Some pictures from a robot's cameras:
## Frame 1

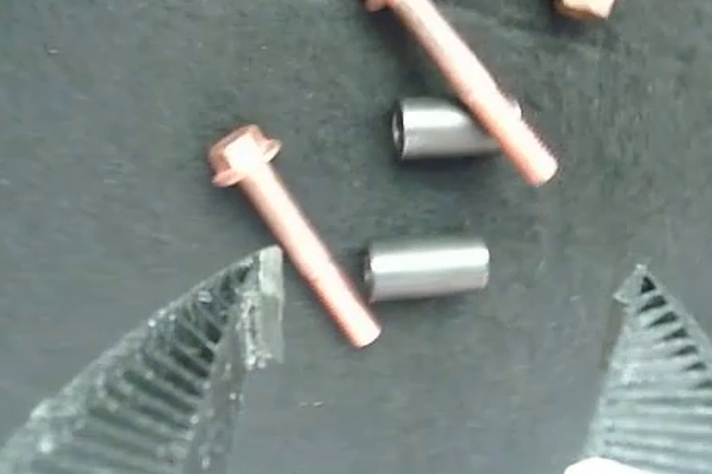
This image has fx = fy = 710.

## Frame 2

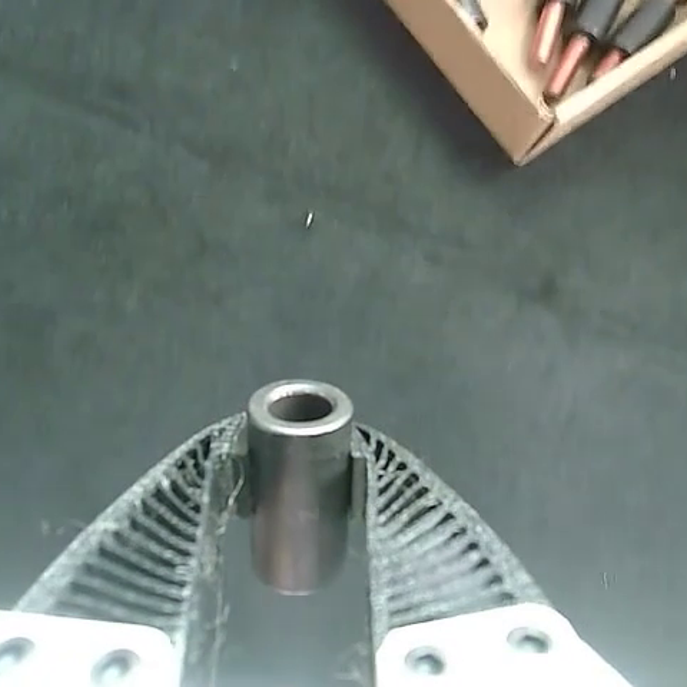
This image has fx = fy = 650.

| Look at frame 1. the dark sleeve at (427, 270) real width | 16 millimeters |
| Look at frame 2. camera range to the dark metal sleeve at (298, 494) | 120 millimeters |
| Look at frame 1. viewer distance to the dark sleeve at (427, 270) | 204 millimeters |
